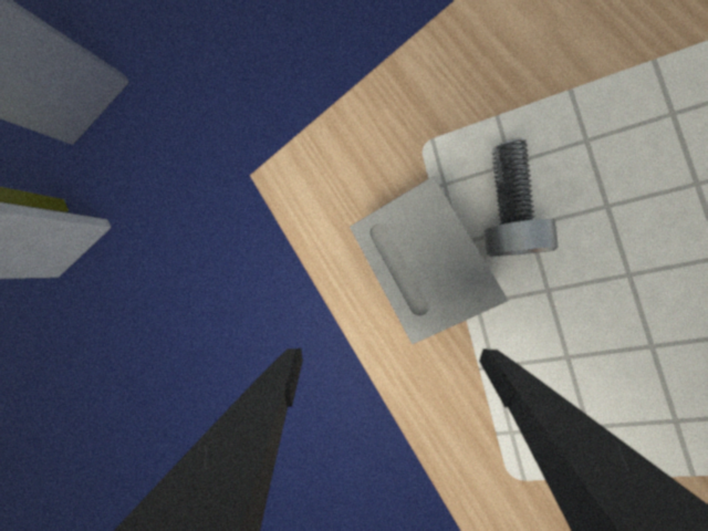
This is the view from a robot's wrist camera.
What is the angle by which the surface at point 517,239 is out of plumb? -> Approximately 68°.
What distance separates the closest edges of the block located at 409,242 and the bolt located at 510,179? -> Approximately 8 mm.
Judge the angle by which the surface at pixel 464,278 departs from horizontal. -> Approximately 0°.
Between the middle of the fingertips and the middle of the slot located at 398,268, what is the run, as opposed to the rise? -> Approximately 38 mm.
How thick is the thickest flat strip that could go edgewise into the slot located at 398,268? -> Approximately 11 mm.
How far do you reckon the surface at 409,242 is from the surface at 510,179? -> Approximately 73 mm.
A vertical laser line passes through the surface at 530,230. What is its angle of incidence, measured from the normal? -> Approximately 1°.
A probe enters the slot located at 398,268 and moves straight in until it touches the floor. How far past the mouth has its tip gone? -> Approximately 4 mm.
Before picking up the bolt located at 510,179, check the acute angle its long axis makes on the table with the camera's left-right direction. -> Approximately 85°.
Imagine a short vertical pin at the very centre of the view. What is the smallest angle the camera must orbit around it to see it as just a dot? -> Approximately 14°.
